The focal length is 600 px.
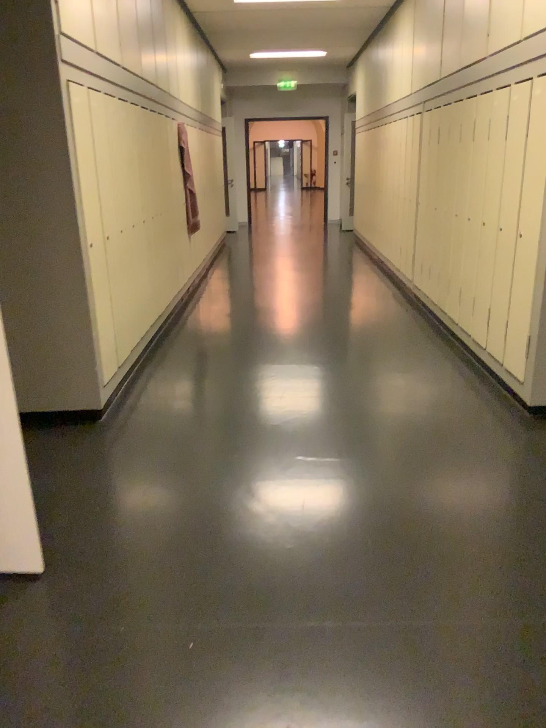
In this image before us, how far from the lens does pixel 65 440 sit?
3158 mm

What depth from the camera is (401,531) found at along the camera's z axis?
7.69ft

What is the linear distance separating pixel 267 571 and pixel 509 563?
865 mm

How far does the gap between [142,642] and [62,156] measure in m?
2.25

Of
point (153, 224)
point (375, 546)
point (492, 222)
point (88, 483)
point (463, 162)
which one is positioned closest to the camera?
point (375, 546)

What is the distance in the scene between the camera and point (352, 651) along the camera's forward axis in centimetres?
178

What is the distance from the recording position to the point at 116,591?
2.04 metres

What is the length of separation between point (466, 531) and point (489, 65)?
9.34ft

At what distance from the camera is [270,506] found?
254 centimetres

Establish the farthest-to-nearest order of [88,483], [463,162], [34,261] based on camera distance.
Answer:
[463,162]
[34,261]
[88,483]

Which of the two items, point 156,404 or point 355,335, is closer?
point 156,404

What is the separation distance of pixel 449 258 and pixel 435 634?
338 centimetres

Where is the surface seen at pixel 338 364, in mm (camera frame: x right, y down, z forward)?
(462, 56, 4180)

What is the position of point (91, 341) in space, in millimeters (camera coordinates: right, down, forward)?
(-981, -80, 3268)

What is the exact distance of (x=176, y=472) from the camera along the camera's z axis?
283 cm

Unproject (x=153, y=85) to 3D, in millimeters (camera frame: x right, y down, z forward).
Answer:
(-902, -2065, 4594)

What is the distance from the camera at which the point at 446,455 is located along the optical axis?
9.61 ft

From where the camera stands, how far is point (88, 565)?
7.15 feet

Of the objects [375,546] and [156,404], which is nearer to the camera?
[375,546]

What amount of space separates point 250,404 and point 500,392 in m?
1.50

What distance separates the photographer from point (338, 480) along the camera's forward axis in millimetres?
2725

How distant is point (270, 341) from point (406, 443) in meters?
1.89

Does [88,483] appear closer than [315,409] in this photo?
Yes
